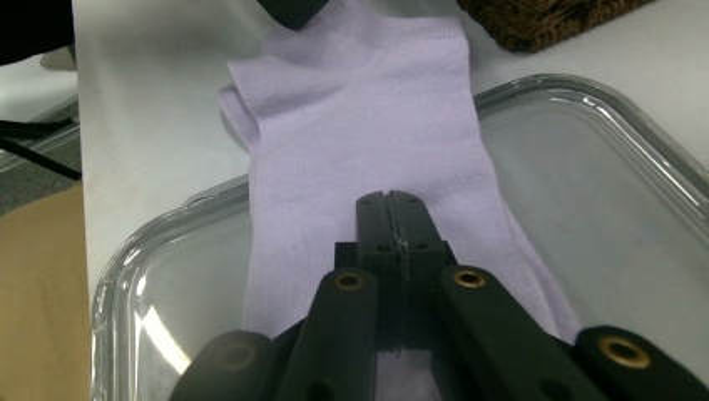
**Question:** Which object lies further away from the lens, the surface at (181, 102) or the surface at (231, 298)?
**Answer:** the surface at (181, 102)

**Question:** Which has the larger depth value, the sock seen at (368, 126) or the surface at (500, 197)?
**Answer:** the sock seen at (368, 126)

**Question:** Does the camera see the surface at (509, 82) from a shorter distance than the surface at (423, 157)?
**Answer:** no

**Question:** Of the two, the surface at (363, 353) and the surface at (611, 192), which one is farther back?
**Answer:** the surface at (611, 192)

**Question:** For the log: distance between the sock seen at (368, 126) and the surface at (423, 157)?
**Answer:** 2.4 cm

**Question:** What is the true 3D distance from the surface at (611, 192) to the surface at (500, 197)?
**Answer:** 4.8 cm

